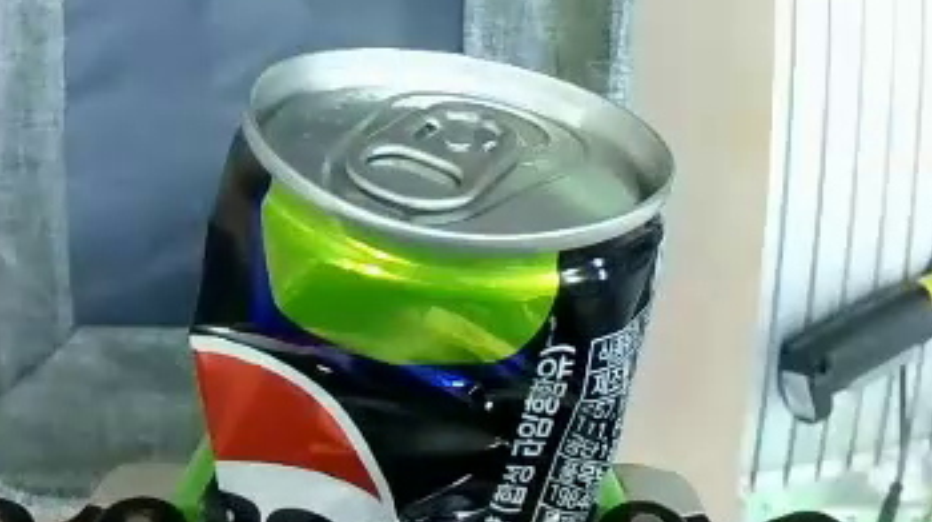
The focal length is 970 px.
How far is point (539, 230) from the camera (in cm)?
9.7
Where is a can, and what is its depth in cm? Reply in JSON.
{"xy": [427, 291], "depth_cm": 9.5}
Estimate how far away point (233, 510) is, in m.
0.11
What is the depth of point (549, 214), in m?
0.10
